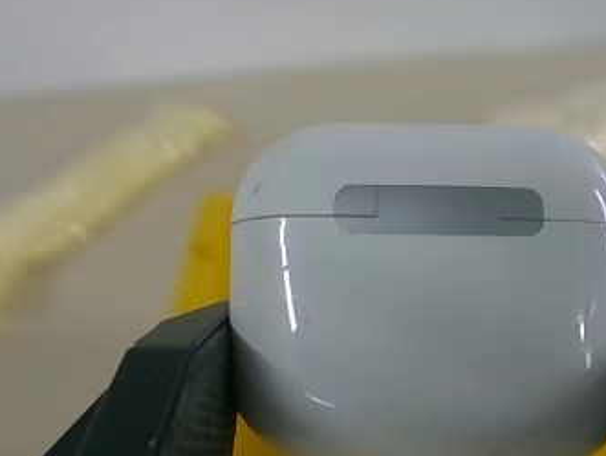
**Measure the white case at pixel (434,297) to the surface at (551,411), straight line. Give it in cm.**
1.9

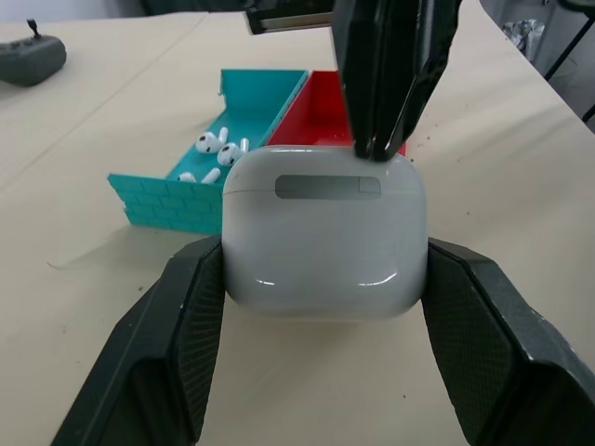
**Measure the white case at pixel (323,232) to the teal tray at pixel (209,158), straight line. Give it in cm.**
20.4

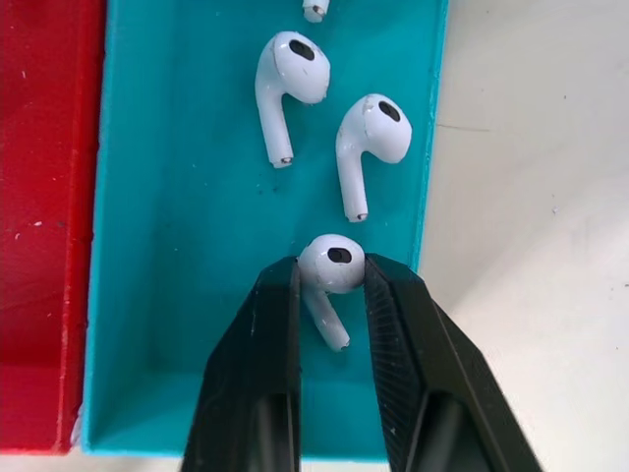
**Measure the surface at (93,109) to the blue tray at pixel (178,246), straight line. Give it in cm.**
4.4

